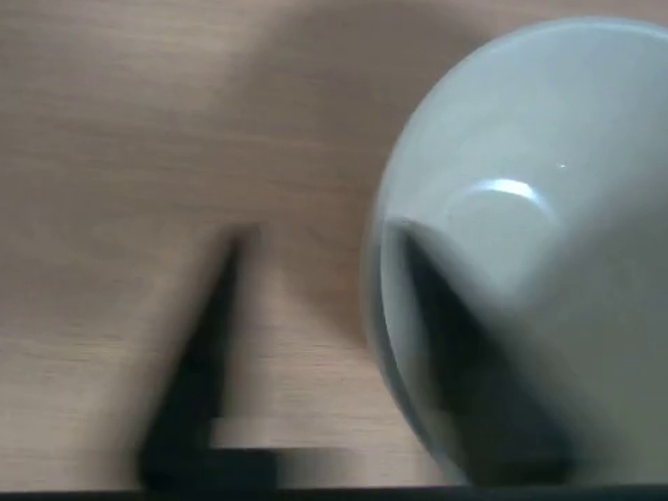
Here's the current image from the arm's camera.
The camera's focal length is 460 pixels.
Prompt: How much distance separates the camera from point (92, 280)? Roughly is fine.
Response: about 14cm

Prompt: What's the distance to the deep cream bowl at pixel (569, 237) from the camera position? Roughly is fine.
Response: about 15cm

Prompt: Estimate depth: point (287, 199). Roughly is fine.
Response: about 16cm

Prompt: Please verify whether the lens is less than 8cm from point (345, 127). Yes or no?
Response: no

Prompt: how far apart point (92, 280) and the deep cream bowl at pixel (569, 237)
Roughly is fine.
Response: about 15cm

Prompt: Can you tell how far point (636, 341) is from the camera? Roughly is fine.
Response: about 14cm

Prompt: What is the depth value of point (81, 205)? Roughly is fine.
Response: about 14cm

